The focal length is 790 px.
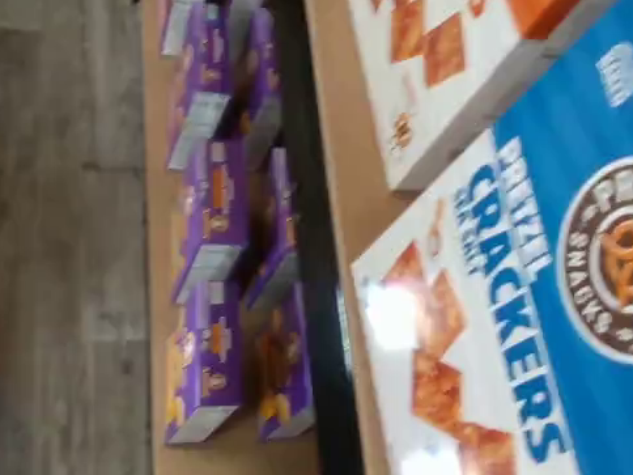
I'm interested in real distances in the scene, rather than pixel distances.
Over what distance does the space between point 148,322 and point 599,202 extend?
0.928 meters

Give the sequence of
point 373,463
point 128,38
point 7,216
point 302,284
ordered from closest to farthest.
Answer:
point 373,463 → point 302,284 → point 7,216 → point 128,38

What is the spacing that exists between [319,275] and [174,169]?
746 mm

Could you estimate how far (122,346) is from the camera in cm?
108.6

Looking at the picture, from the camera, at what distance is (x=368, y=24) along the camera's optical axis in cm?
44.6

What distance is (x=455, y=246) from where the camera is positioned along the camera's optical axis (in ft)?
0.994

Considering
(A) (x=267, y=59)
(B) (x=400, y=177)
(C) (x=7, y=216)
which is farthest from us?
(C) (x=7, y=216)

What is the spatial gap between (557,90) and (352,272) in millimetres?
170

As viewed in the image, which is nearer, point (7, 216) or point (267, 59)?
point (267, 59)

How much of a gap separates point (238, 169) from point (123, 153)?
349mm

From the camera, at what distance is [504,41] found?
324mm

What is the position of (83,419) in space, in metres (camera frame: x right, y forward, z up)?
(-0.300, 1.030, -0.233)

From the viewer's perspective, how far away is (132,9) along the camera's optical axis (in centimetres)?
133.2

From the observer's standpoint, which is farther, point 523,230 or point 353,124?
point 353,124

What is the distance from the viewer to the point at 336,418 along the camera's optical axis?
1.318 ft

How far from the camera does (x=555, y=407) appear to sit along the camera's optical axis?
248 millimetres

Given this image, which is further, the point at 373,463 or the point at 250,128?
the point at 250,128

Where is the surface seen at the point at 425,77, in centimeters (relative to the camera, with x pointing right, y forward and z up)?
(5.4, 38.4, 7.8)

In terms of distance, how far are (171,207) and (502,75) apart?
837mm

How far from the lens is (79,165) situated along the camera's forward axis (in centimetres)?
118.1

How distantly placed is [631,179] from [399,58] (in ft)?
0.680

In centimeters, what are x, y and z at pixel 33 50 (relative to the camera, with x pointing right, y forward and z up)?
(-44.2, 124.1, 29.2)

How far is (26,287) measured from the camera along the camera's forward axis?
1.079 meters
